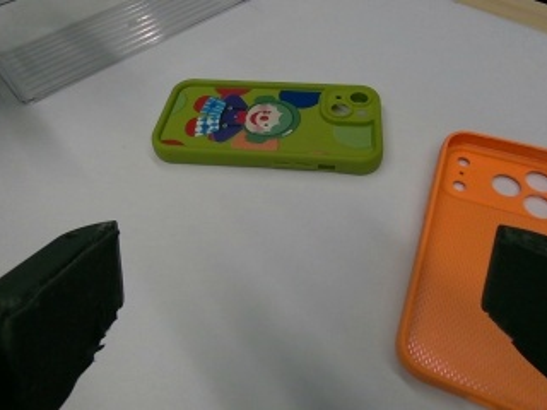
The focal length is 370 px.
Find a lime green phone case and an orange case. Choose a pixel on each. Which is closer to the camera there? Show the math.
Lime green phone case: pixel (293, 125), depth ~ 24.9 cm
Orange case: pixel (457, 352), depth ~ 16.7 cm
Comparison: 16.7 < 24.9
Answer: orange case
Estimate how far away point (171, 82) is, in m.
0.31
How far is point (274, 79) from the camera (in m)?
0.30
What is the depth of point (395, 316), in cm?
18.1
